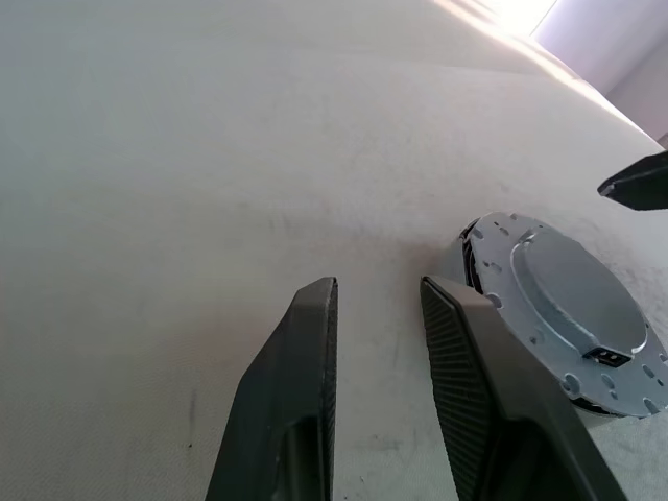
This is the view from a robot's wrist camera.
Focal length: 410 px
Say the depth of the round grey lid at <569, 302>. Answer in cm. 15.4 cm
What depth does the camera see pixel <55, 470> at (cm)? 9.6 cm
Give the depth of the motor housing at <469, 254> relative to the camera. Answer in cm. 17.0 cm
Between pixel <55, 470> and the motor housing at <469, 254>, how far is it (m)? 0.151 m
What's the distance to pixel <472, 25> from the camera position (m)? 0.528 m
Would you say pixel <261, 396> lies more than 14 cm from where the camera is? no
